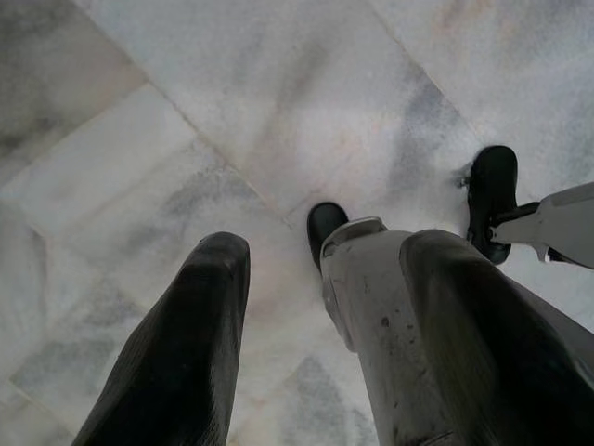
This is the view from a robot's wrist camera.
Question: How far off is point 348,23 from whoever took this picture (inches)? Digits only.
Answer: 22.9

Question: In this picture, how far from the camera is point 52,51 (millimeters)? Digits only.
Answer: 582

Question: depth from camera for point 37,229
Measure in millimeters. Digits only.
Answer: 622

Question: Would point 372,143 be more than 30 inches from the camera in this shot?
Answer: No

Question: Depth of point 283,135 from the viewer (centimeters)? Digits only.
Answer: 60.6

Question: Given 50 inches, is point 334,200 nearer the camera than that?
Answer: Yes

